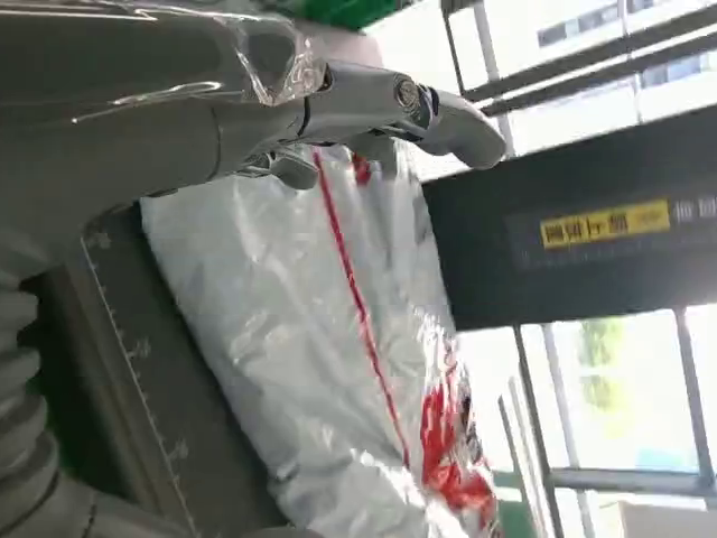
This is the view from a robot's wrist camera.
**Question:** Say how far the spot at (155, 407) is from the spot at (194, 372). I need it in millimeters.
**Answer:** around 26 millimetres

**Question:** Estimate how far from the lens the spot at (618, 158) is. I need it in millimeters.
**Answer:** around 336 millimetres

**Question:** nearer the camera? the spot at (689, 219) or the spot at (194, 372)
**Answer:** the spot at (194, 372)

